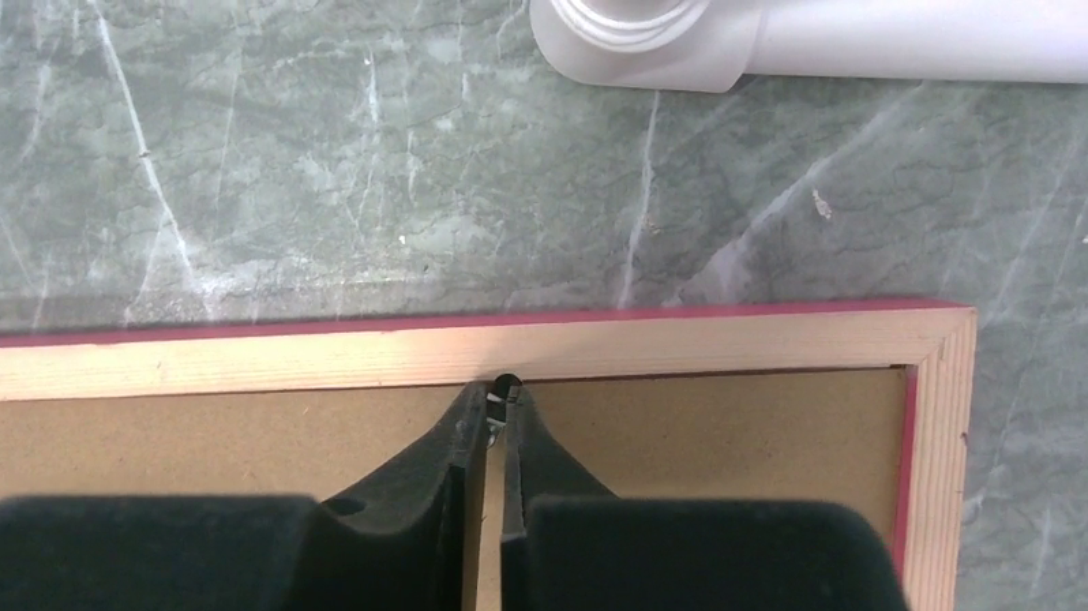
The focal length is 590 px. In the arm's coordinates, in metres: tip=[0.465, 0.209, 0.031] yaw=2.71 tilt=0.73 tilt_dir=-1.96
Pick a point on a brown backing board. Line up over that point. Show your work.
Brown backing board: at (780, 435)
Spot straight below the gripper: (503, 379)
Offset right in the picture ≈ 0.077 m
Offset up in the picture ≈ -0.013 m
Picture right, in the arm's axes = (cos(yaw), sin(yaw)) = (cos(2.71), sin(2.71)) = (-0.908, 0.418)
Picture up, in the arm's axes = (-sin(yaw), cos(yaw)) = (-0.418, -0.908)
Move = offset right · picture right + offset up · picture up = 0.077 · (-0.908, 0.418) + (-0.013) · (-0.418, -0.908) = (-0.064, 0.044) m
Target = tip + move = (0.465, 0.209) + (-0.064, 0.044) = (0.401, 0.253) m
Length of the move = √((-0.064)² + 0.044²) = 0.078 m
Lined up already (within 0.02 m)? 0.078 ≥ 0.02, so no
